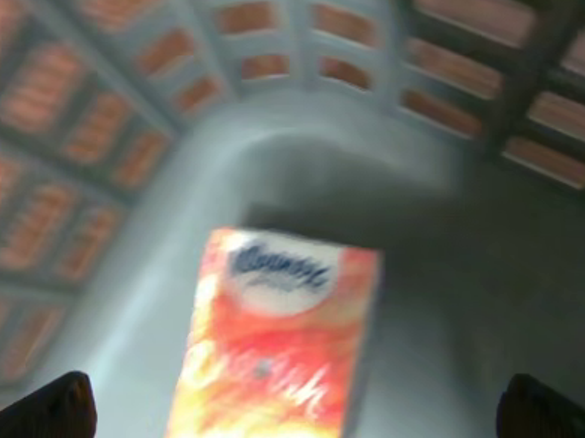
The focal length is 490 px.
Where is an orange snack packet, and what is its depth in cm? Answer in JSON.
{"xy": [287, 287], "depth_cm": 13.9}
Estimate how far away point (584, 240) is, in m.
0.15
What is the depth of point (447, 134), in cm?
15.6
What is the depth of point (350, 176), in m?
0.17
